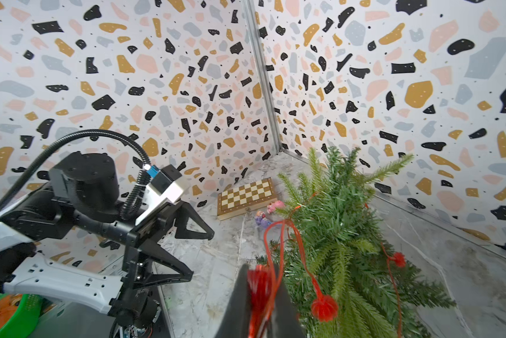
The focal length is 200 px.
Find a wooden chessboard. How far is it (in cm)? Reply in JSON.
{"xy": [245, 197], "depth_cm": 78.8}
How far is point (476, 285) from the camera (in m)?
0.438
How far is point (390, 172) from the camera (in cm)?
30.8
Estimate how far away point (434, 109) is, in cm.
47.3
